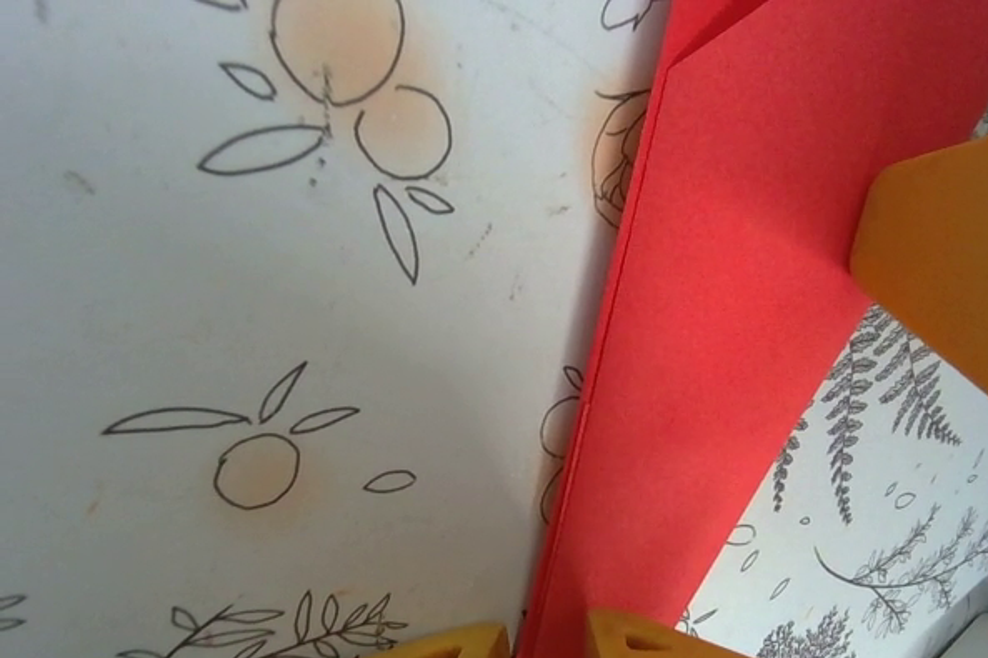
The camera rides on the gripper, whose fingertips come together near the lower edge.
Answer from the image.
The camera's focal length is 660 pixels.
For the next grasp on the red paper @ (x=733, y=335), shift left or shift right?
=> right
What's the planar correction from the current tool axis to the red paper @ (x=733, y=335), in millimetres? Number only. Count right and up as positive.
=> [27, 41]
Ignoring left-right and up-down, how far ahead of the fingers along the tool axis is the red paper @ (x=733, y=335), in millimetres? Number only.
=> 17
